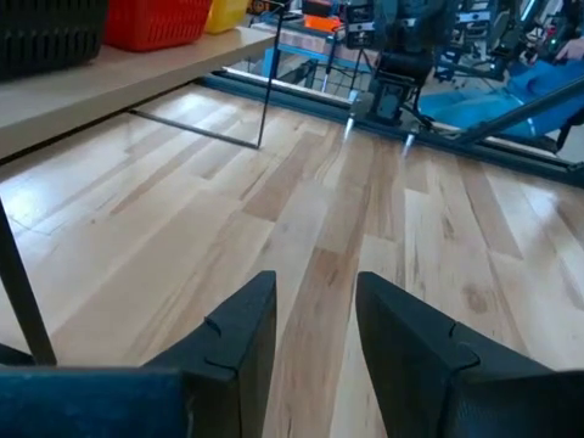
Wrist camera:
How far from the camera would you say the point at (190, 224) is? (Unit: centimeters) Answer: roughly 36.6 cm
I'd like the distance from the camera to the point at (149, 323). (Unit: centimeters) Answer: roughly 26.2 cm
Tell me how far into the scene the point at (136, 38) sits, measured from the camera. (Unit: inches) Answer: roughly 10.3 in
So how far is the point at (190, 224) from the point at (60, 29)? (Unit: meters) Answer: roughly 0.199 m
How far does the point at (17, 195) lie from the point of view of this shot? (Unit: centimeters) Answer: roughly 35.1 cm
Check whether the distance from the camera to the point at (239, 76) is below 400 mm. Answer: no
